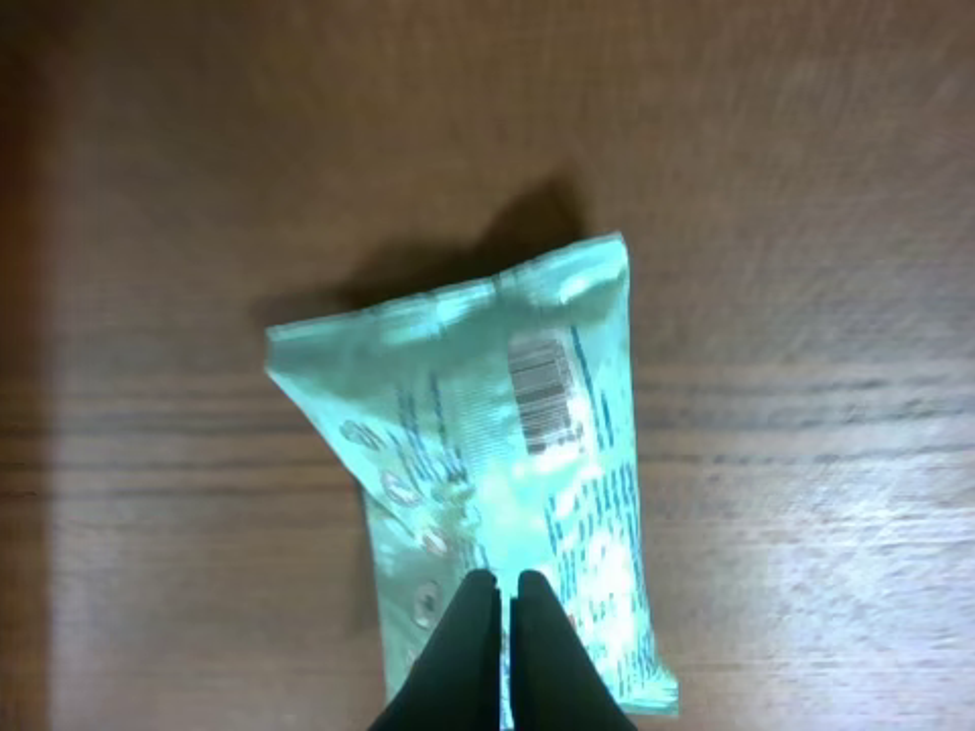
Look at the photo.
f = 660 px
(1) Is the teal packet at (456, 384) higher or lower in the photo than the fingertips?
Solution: higher
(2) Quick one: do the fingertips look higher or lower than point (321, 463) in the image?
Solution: lower
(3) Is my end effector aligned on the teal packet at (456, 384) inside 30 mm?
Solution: yep
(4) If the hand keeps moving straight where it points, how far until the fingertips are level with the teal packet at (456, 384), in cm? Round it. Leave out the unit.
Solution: 6
